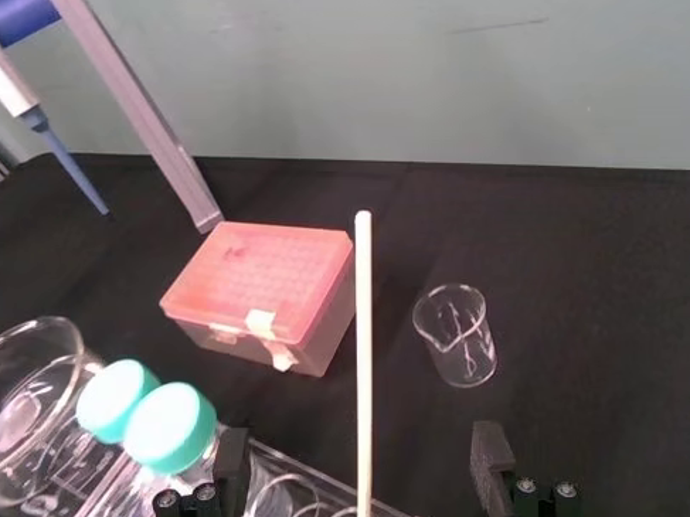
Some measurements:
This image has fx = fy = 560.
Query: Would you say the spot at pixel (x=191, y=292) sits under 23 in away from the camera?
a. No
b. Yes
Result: b. Yes
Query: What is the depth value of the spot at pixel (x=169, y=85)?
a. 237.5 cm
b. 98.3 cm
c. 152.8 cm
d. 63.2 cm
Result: b. 98.3 cm
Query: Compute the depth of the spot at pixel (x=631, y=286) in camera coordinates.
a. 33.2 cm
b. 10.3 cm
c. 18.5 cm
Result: a. 33.2 cm
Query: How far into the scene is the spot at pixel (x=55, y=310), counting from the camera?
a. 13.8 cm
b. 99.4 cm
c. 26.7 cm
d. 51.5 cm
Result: d. 51.5 cm
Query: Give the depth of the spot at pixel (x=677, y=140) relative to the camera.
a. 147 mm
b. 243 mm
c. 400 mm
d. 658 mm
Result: d. 658 mm
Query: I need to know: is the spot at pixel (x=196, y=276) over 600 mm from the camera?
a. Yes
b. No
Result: b. No
